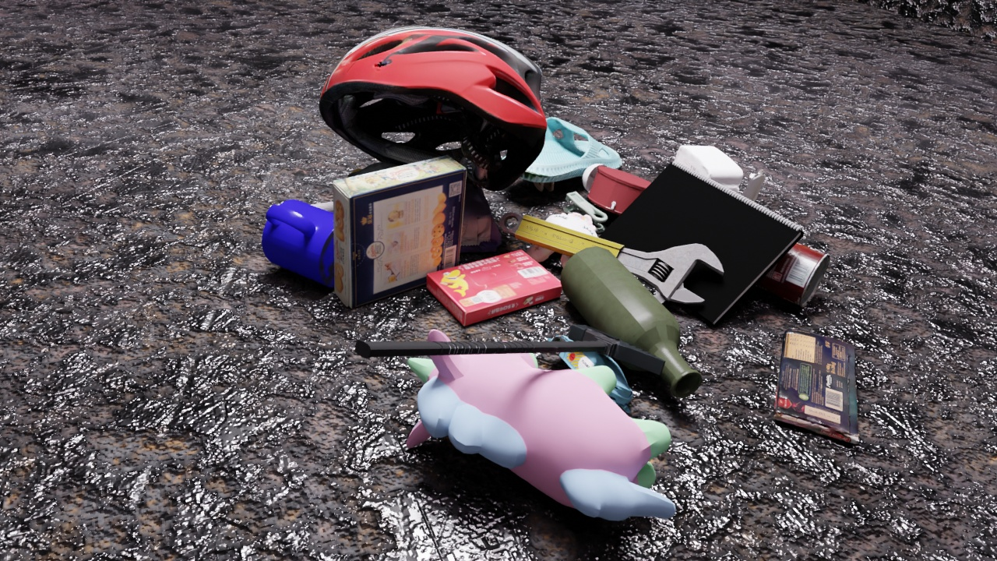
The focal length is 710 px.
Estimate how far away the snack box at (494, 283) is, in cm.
82.3
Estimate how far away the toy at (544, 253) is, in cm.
91.8
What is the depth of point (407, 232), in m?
0.767
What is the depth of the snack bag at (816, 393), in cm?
72.1
